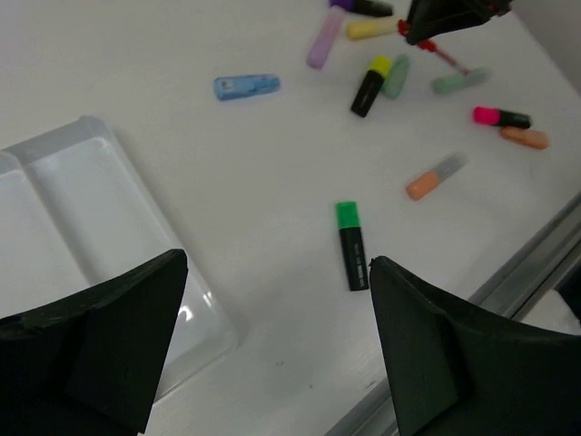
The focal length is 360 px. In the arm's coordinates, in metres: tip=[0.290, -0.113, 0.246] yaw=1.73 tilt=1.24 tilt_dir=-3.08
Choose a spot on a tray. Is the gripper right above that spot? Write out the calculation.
Tray: at (54, 209)
Going straight down, the gripper lands at: (222, 313)
Offset right in the image ≈ -0.170 m
Offset up in the image ≈ 0.091 m
Image right, in the arm's axes = (cos(yaw), sin(yaw)) = (cos(1.73), sin(1.73)) = (-0.159, 0.987)
Image up, in the arm's axes = (-sin(yaw), cos(yaw)) = (-0.987, -0.159)
Move = offset right · image right + offset up · image up = -0.170 · (-0.159, 0.987) + 0.091 · (-0.987, -0.159) = (-0.063, -0.182) m
Target = tip + move = (0.290, -0.113) + (-0.063, -0.182) = (0.227, -0.295) m
Distance to move = √((-0.063)² + (-0.182)²) = 0.193 m
Lined up (within 0.02 m)? 0.193 ≥ 0.02, so no
